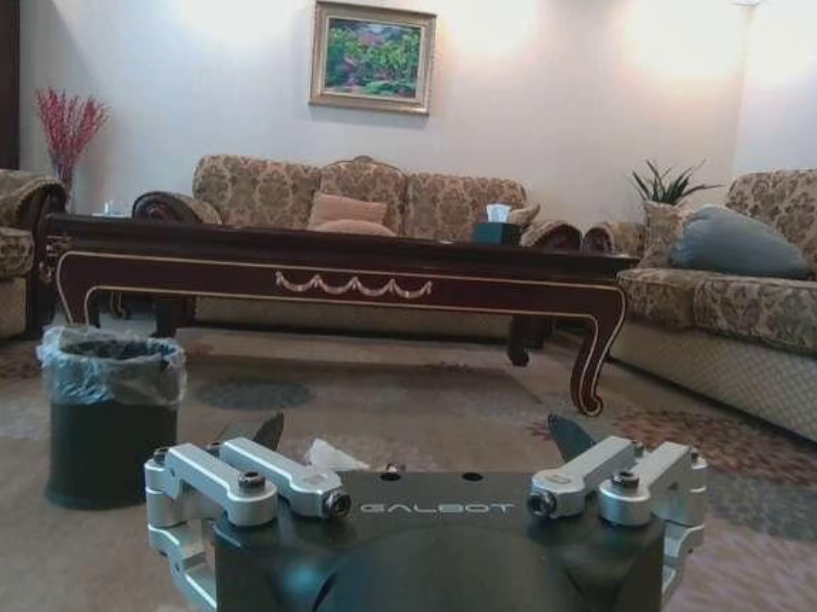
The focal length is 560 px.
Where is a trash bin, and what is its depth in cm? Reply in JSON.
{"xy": [114, 384], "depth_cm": 92.7}
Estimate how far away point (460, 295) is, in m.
1.669
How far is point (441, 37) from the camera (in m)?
3.677
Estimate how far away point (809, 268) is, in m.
2.127
